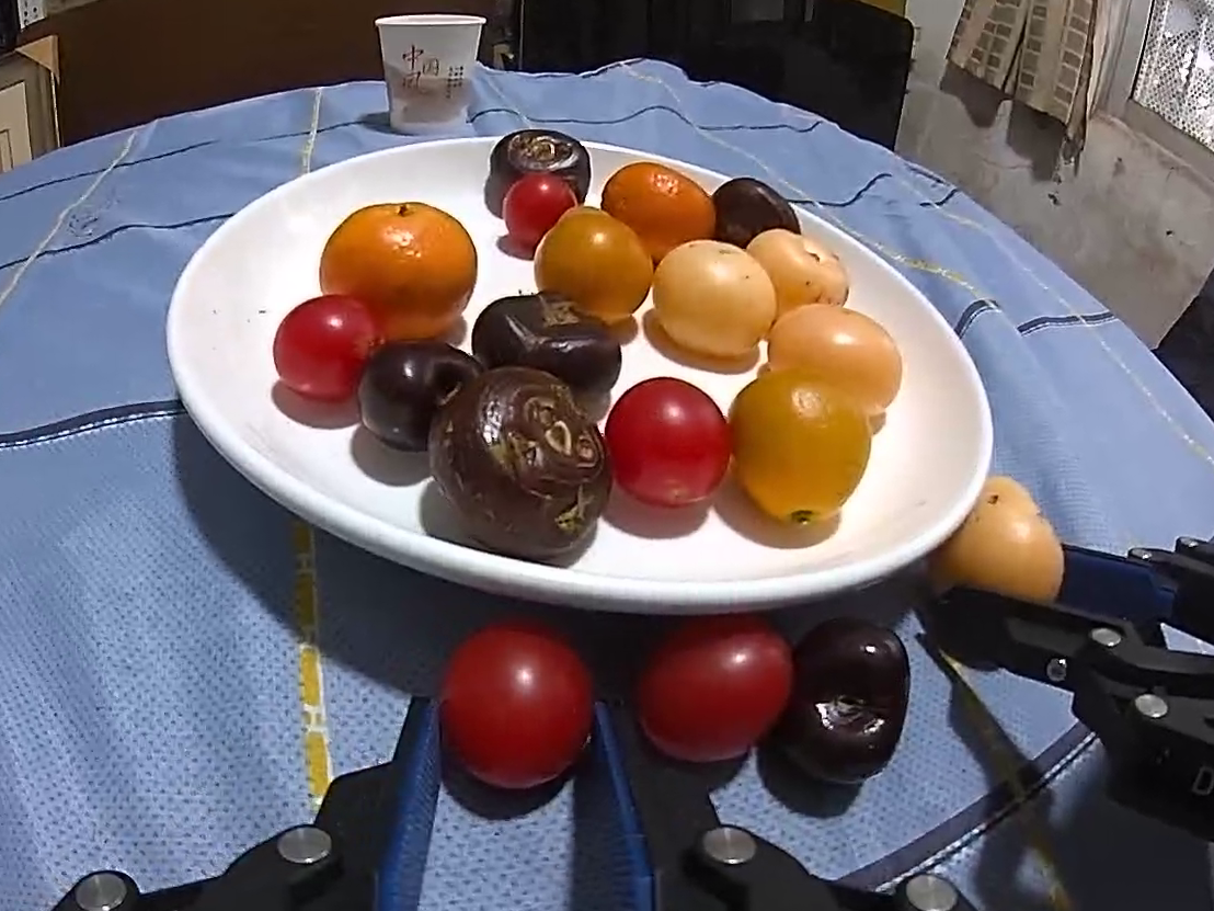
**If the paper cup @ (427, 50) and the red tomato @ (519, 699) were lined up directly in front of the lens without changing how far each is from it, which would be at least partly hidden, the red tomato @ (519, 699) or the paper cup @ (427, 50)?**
the paper cup

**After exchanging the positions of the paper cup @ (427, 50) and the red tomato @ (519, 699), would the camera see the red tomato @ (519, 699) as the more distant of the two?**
yes

